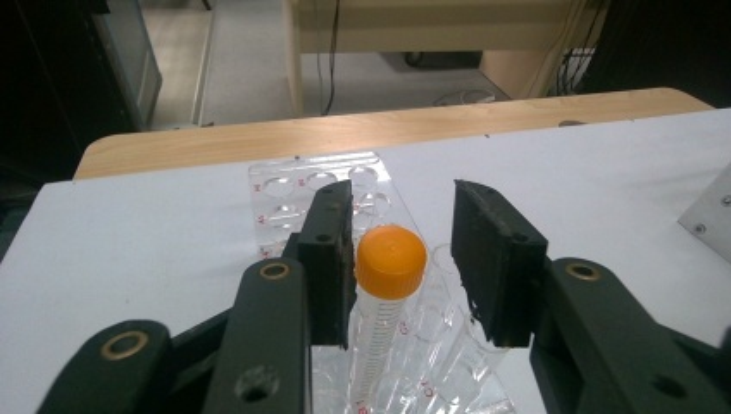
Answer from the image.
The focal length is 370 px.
Input: how far apart the spot at pixel (588, 302) and the orange-capped tube at (390, 263)
Output: 4.3 centimeters.
Input: The spot at pixel (231, 38) from the spot at pixel (178, 61), distance?
Output: 45.7 centimeters.
Input: How far away from the viewer does the orange-capped tube at (390, 263) sit?
Output: 9.1 centimeters.
Input: From the camera's point of view, is the spot at pixel (178, 61) more than 100 centimeters away? Reply YES or NO.
Output: YES.
Input: How far away does the spot at pixel (269, 287) sit from the point where this was shot?
Output: 6.7 centimeters.
Input: What's the depth to the spot at pixel (35, 349)?
Output: 20.0 centimeters.
Input: What distance is the spot at pixel (128, 237) from the camera at?
Output: 26.2 centimeters.
